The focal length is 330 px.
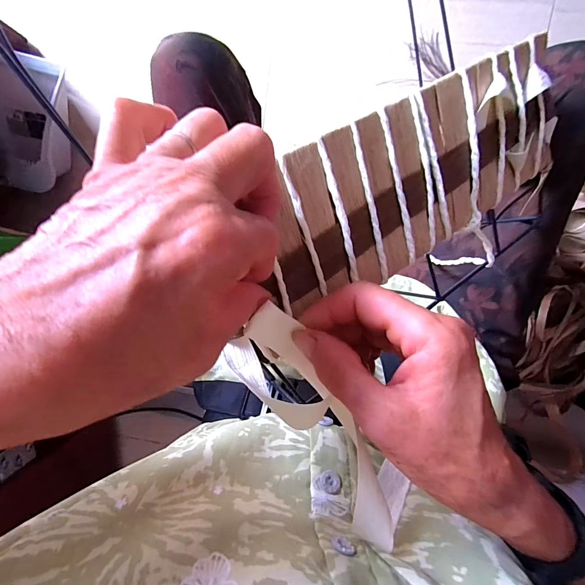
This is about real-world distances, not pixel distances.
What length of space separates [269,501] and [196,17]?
1.31 metres

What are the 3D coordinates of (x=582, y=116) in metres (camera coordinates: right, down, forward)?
(0.268, -0.162, 0.300)

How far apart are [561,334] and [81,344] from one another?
91.3 cm

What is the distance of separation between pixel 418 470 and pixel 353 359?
0.05m

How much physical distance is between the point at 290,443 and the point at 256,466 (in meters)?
0.03

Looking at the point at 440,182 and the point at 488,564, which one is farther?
the point at 440,182

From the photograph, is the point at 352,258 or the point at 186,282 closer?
the point at 186,282

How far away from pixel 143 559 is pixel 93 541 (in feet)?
0.08

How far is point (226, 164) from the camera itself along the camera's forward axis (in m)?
0.12

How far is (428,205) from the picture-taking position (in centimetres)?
22.2

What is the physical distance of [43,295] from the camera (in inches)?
3.52

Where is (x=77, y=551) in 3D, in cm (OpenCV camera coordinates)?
(-9.3, 11.2, 14.1)

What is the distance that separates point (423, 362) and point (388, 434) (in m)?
0.04

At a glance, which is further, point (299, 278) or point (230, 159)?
point (299, 278)

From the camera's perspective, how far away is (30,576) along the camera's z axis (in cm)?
13.0

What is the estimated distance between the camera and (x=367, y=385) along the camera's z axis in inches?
5.88

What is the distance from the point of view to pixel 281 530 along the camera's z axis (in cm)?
16.8

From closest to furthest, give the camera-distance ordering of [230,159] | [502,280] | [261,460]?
[230,159] < [261,460] < [502,280]

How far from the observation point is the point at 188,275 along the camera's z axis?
0.325ft

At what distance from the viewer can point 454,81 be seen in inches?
8.49

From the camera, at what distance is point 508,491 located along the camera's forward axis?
0.457ft

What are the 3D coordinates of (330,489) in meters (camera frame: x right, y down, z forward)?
(0.023, 0.118, 0.195)

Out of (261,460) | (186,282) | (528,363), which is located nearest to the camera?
(186,282)
